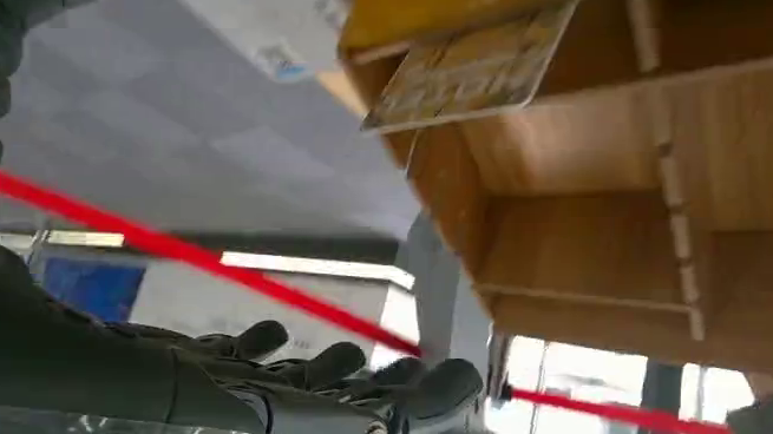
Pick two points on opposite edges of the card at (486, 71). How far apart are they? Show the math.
Physical span ≈ 5.3 cm
Opposite edges: (373, 107), (557, 49)
Span in the image = √((557 - 373)² + (107 - 49)²) = 193 px
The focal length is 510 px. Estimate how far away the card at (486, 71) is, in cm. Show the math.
Distance = focal length · physical span / span in the image = 510 · 5.3 / 193 = 14.0 cm
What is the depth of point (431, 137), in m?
0.232
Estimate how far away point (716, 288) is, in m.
0.211
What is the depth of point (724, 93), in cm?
17.6
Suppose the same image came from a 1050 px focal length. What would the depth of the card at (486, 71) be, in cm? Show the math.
Distance = focal length · physical span / span in the image = 1050 · 5.3 / 193 = 28.8 cm
